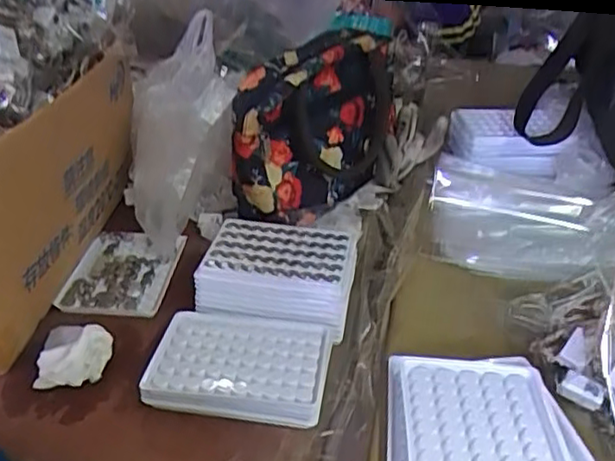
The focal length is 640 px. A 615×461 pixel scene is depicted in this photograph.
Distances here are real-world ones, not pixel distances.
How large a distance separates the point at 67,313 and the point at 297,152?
27.0 centimetres

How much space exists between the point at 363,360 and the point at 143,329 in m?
0.185

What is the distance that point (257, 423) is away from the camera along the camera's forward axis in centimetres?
46.1

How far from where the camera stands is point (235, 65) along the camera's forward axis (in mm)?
823

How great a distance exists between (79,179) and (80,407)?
217mm

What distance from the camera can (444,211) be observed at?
612 millimetres

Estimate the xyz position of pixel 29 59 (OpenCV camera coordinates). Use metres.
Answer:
(-0.229, -0.141, 0.529)

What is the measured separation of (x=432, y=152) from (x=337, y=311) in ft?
0.935

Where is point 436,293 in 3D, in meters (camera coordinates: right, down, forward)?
(0.110, 0.053, 0.546)

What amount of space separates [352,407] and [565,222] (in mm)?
290

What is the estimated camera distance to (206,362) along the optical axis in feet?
1.582

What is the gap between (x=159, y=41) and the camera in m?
0.886

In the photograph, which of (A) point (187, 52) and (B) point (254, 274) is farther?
(A) point (187, 52)

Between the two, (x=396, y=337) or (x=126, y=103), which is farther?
(x=126, y=103)

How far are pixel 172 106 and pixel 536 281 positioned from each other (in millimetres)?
374

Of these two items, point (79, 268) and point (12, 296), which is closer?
point (12, 296)

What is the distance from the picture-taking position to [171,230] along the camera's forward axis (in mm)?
619

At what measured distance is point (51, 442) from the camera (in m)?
0.449

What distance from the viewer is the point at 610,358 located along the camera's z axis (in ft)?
1.330

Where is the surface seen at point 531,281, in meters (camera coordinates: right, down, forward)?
(0.190, 0.043, 0.543)

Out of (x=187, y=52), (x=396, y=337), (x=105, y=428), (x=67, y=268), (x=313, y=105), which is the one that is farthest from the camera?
(x=187, y=52)

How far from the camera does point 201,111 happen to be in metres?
0.589

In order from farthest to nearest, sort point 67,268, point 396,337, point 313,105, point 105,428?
point 313,105, point 67,268, point 396,337, point 105,428
